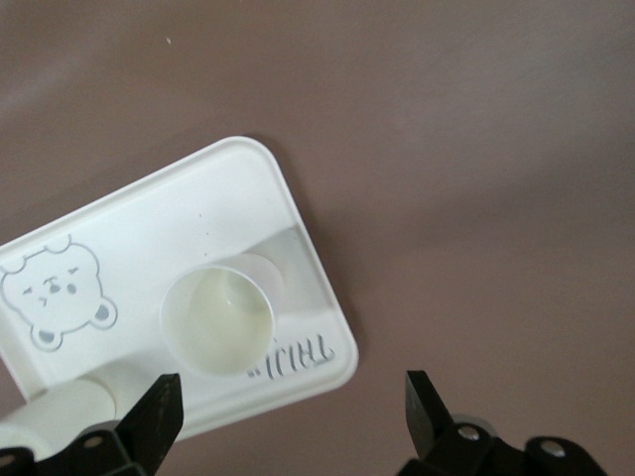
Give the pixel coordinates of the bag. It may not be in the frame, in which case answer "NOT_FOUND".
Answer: NOT_FOUND
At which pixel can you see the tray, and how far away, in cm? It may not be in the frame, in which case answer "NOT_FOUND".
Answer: (199, 209), 31.0 cm
